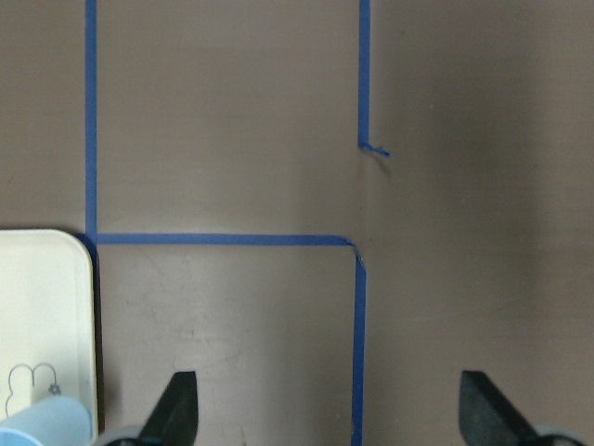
> Compute the depth of the point at column 573, row 402 in camera coordinates. I need it in millimeters. No need to be exact. Answer in a sentence.
The distance from the camera to the point at column 573, row 402 comes out to 402mm.
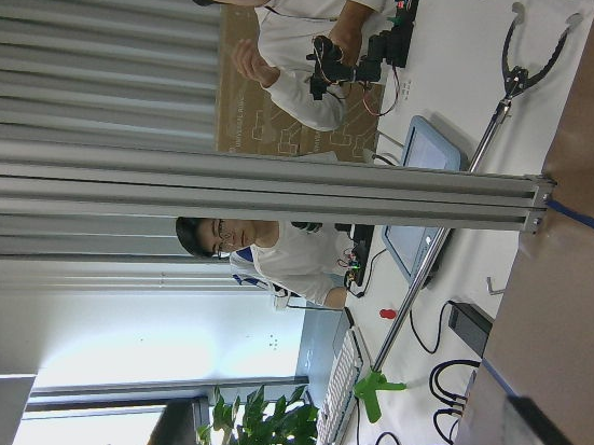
> Compute the depth of the point at column 537, row 322 in camera coordinates. I need it in millimeters. No need to be exact. Answer in a sentence.
The distance from the camera to the point at column 537, row 322 comes out to 590mm.
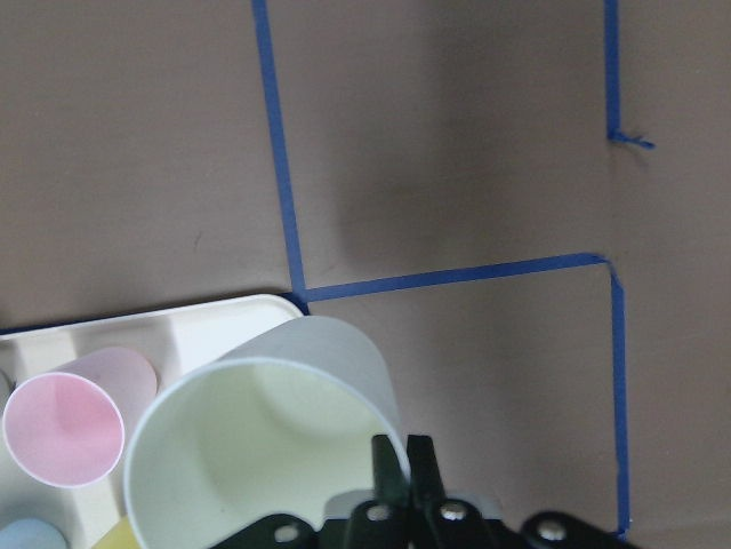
> Compute the depth of the point at column 458, row 509 in camera coordinates. I need it in millimeters. No need to be exact. Answer in a sentence.
The distance from the camera to the point at column 458, row 509 comes out to 113mm.
